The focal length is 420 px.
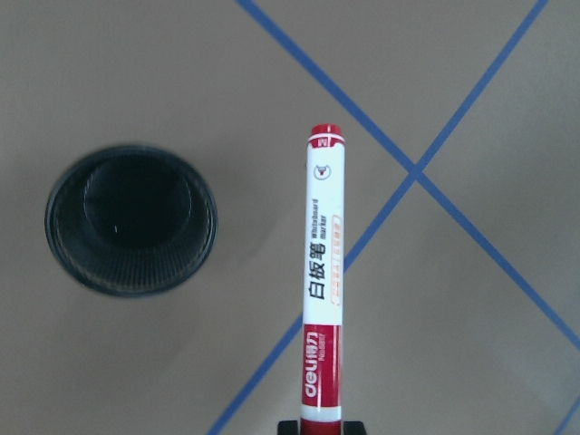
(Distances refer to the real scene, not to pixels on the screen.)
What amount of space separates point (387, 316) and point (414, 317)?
0.110 feet

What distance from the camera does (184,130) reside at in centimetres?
33.9

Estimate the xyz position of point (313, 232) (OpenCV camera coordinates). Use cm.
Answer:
(0.9, 0.5, 16.3)

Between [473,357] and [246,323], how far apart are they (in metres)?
0.277

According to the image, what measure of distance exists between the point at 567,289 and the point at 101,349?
520 millimetres

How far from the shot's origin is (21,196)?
0.311m

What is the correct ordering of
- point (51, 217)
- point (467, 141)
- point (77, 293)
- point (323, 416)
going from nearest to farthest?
point (323, 416) < point (51, 217) < point (77, 293) < point (467, 141)

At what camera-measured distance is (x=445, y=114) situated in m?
0.411

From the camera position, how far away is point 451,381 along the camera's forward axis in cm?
48.0

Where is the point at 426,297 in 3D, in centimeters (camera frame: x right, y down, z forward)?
(14.4, 8.3, 44.6)

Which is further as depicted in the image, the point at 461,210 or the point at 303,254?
the point at 461,210

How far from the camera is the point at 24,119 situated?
30.3 centimetres

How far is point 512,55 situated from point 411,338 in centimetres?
30.8

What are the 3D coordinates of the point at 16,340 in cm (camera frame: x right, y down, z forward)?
(-21.4, 9.5, 32.8)

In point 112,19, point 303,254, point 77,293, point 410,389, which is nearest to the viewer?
point 112,19

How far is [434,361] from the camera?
0.466 m

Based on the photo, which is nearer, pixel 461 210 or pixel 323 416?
pixel 323 416

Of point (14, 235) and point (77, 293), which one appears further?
point (77, 293)

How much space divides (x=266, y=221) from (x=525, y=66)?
31.0cm

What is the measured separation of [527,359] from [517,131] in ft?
0.911

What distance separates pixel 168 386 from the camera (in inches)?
14.74

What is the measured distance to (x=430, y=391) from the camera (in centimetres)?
47.3

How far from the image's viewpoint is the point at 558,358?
529mm
